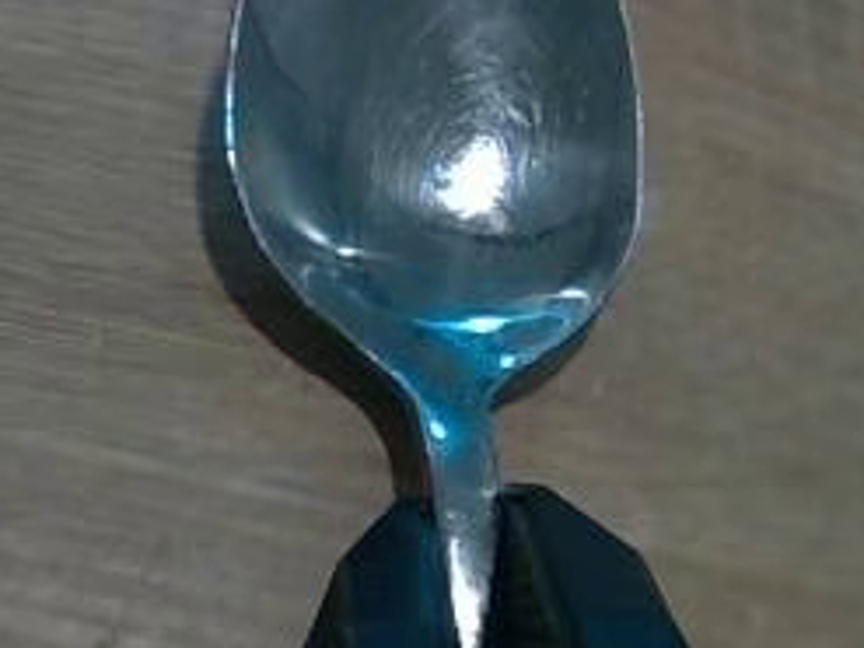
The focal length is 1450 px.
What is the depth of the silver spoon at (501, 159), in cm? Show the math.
True size: about 3.4 cm
Edges: (251, 225), (640, 123)
Size in pixels = sqrt((640 - 251)^2 + (225 - 123)^2) = 402 px
Depth = focal length * true size / size in pixels = 1450 * 3.4 / 402 = 12.3 cm
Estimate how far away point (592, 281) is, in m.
0.115
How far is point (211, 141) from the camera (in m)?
0.121
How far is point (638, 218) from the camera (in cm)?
12.1
